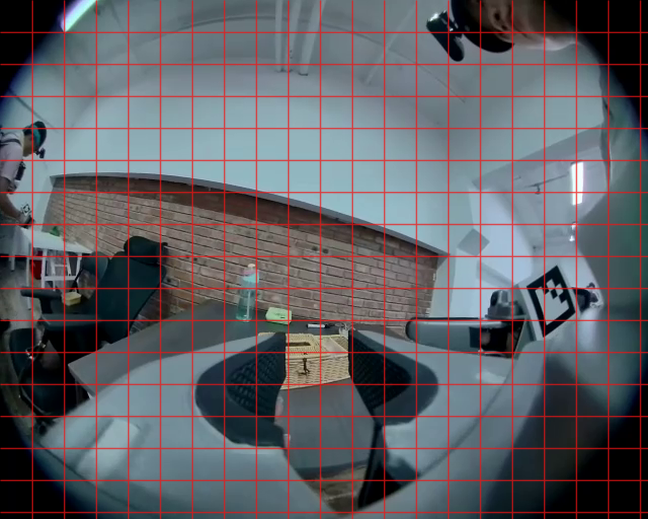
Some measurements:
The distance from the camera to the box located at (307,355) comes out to 336 mm.
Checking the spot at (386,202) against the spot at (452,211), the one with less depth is the spot at (386,202).
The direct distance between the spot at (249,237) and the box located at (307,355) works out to 782 mm.
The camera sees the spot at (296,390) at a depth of 310 mm.
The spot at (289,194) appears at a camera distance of 823 mm.
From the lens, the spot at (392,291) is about 1103 mm away.
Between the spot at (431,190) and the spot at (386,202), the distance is 586 mm.
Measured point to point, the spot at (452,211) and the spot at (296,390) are 1692 mm apart.
